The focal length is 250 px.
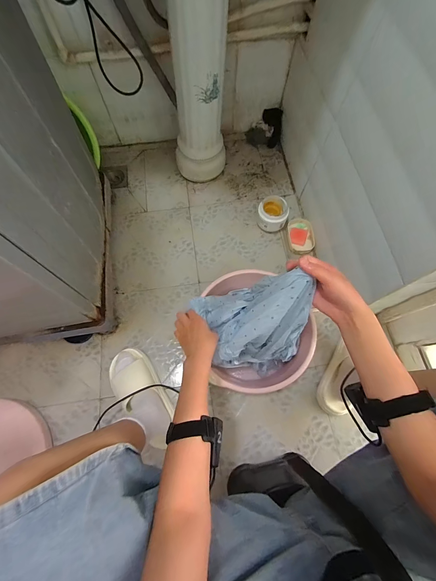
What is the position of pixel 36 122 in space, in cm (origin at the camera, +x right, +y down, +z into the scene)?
(-33.6, -31.1, 46.6)

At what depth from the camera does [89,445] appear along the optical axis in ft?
1.127

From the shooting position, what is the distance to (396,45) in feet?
1.422

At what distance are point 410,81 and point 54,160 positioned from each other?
2.174 feet

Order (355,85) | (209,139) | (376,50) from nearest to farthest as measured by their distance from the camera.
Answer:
(376,50) → (355,85) → (209,139)

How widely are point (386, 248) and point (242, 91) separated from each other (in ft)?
2.577

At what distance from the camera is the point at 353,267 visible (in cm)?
65.0

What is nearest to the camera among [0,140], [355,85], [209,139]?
[0,140]

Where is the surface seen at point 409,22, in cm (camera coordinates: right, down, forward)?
(30.6, -42.9, 40.3)

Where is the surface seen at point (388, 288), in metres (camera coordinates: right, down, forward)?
(0.365, -0.004, 0.540)

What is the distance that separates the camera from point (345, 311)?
0.379 metres

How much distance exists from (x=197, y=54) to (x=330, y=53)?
33.4 cm

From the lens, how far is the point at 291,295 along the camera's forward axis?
412 mm

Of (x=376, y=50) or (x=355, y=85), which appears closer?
(x=376, y=50)

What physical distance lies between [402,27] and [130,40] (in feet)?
2.186

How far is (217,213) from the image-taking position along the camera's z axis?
2.985 feet

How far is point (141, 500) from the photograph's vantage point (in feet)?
1.063

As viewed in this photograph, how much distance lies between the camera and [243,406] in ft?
2.237

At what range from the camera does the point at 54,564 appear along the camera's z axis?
0.215 m

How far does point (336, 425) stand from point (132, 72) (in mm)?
1196

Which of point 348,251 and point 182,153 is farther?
point 182,153

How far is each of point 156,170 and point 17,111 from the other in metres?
0.604

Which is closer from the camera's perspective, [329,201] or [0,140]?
[0,140]
